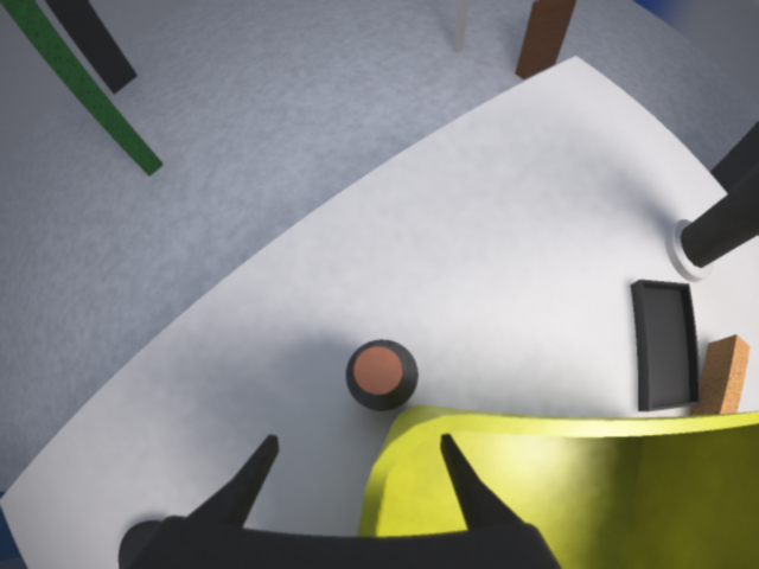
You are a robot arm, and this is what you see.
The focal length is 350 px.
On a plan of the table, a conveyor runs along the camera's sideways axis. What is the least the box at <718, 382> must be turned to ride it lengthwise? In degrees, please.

58

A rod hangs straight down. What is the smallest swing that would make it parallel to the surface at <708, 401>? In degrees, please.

0

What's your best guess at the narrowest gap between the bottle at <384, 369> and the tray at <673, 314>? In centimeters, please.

26.5

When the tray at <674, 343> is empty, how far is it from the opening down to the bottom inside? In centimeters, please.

1.7

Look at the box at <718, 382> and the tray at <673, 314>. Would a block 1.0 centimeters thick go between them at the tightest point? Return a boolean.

false

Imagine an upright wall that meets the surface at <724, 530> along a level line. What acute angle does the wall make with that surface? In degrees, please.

0

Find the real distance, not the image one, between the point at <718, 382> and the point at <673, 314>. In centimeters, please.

10.8

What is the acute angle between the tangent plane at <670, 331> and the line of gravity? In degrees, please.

90

